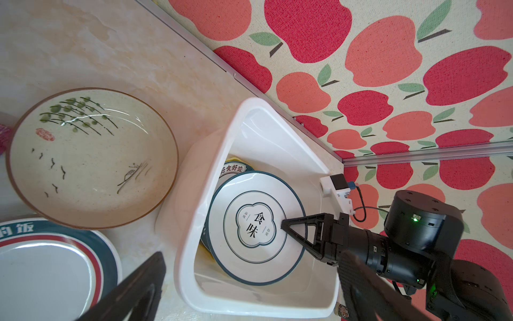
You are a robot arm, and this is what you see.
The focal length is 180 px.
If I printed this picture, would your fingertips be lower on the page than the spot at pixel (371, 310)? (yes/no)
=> no
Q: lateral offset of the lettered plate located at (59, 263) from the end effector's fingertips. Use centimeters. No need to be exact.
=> left 24cm
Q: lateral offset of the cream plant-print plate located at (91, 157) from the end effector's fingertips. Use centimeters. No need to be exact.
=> left 22cm
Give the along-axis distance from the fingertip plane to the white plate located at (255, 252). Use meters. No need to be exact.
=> 0.13m
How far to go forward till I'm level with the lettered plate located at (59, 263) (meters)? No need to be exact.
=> 0.08m
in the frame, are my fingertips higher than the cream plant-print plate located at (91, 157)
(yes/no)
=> no
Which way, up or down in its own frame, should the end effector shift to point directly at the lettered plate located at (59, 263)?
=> down
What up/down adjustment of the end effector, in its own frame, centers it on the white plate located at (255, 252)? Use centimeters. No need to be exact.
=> down 17cm
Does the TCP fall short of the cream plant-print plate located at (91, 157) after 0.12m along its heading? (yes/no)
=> yes
